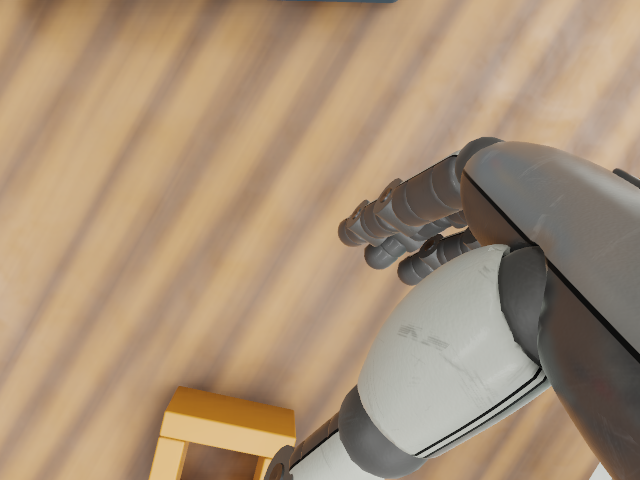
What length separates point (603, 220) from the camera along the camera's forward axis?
0.225 feet

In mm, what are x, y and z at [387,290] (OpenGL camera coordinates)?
(57, -43, -421)

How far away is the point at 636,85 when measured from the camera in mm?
421

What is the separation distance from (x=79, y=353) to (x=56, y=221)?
0.11 metres

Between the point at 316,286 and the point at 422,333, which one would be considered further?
the point at 316,286

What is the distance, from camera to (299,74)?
1.306 ft

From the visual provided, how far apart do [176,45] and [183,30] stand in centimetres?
1.3

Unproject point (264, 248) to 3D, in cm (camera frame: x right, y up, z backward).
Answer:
(-4.6, -0.7, -40.9)

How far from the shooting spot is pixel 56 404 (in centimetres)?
40.8

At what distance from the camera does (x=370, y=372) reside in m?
0.09

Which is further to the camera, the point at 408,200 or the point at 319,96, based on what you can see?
the point at 319,96

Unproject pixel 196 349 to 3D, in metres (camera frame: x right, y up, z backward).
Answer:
(-0.102, -0.091, -0.413)

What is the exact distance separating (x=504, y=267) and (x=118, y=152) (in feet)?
1.23

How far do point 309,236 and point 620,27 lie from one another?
0.31 meters

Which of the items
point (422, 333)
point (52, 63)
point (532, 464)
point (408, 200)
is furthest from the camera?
point (532, 464)

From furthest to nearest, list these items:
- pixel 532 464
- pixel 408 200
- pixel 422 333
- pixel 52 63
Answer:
pixel 532 464, pixel 52 63, pixel 408 200, pixel 422 333

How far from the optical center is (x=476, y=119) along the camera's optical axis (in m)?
0.41

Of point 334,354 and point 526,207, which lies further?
point 334,354

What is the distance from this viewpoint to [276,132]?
40.1 cm

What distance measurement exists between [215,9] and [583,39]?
301mm

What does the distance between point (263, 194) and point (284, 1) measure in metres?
0.15

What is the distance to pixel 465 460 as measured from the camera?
44.2 centimetres

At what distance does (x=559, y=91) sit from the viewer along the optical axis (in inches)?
16.38
